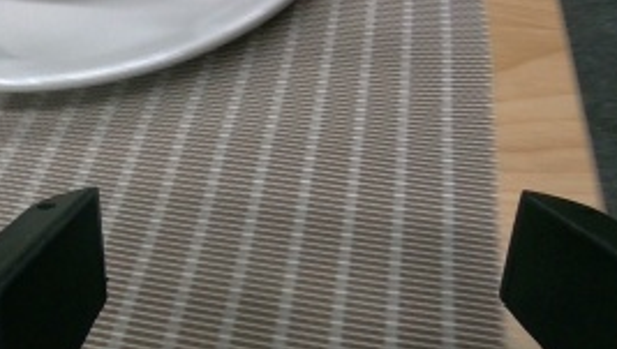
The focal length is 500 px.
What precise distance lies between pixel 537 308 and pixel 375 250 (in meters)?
0.05

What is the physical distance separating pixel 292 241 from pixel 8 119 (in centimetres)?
10.0

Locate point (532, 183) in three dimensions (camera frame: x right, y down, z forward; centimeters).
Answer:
(6.0, 0.3, 14.4)

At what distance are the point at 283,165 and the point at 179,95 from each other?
0.141ft

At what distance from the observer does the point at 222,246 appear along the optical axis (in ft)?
0.42

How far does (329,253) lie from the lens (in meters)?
0.13

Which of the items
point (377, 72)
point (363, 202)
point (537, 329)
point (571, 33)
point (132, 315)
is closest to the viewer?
point (537, 329)

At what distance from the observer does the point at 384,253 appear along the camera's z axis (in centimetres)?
13.0

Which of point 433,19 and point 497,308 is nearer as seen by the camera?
point 497,308

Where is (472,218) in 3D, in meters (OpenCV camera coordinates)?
(0.042, 0.012, 0.137)

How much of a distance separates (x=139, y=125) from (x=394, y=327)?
0.09m

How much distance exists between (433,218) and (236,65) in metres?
0.08

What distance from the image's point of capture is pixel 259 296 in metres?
0.12

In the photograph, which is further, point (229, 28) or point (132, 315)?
point (229, 28)

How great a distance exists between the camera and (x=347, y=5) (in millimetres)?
185

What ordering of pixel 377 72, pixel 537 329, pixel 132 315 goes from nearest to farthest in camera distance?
pixel 537 329 < pixel 132 315 < pixel 377 72

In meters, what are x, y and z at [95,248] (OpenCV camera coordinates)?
(-0.039, 0.013, 0.087)

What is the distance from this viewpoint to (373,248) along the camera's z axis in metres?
0.13

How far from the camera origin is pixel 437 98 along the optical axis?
16.1 cm

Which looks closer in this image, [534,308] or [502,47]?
[534,308]

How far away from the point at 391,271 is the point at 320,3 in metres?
0.10

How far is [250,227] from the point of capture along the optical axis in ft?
0.43

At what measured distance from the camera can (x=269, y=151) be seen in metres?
0.15
